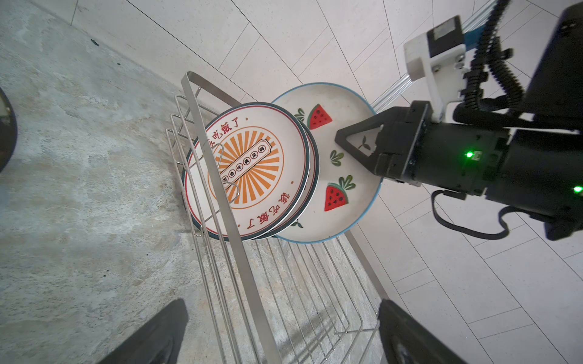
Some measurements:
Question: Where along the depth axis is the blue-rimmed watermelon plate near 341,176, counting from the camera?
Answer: Along the camera's viewing axis, the blue-rimmed watermelon plate near 341,176 is 0.271 metres out.

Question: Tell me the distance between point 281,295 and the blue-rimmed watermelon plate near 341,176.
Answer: Straight-line distance, point 281,295 to the blue-rimmed watermelon plate near 341,176: 0.203 metres.

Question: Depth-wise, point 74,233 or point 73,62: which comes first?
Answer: In this photo, of point 74,233 and point 73,62, the one closer to the camera is point 74,233.

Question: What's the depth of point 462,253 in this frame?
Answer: The distance from the camera to point 462,253 is 0.616 metres.

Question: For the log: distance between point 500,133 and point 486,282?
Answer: distance from point 500,133 to point 486,282 is roughly 0.648 metres

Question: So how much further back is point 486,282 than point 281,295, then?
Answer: Compared with point 281,295, point 486,282 is farther from the lens by 0.244 metres.

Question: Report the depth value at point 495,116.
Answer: From the viewpoint of this photo, point 495,116 is 0.165 metres away.

